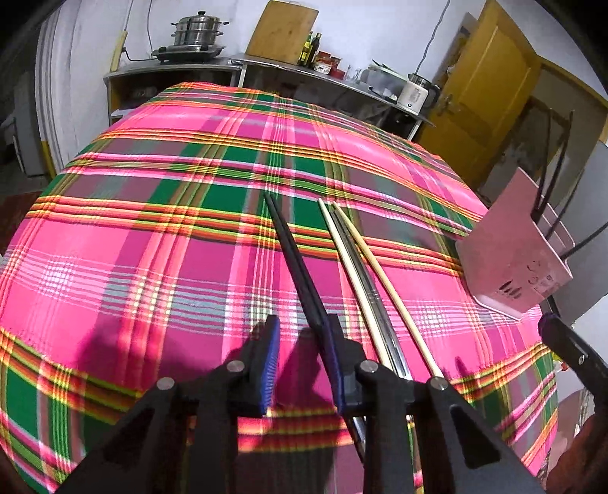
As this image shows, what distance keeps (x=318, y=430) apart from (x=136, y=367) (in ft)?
0.336

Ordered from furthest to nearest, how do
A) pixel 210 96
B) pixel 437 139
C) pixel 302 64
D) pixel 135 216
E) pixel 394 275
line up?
pixel 437 139
pixel 302 64
pixel 210 96
pixel 394 275
pixel 135 216

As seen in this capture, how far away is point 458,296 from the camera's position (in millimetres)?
195

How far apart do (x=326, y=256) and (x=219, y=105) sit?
337mm

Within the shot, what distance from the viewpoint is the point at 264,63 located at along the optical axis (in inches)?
30.28

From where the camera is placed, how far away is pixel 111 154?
176 mm

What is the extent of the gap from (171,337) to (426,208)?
0.317 metres

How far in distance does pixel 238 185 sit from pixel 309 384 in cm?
16.8

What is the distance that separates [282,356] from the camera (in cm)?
12.2

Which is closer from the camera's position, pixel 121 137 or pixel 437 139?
pixel 121 137

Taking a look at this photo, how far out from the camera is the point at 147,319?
0.109m

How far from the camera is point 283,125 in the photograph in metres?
0.304

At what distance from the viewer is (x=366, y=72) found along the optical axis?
3.597 feet

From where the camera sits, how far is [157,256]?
0.133m

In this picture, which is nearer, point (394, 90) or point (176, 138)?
point (176, 138)

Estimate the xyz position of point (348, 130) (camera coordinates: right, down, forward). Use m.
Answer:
(0.090, -0.248, 0.386)

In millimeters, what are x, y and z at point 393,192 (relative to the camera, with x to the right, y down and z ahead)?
(117, -87, 269)
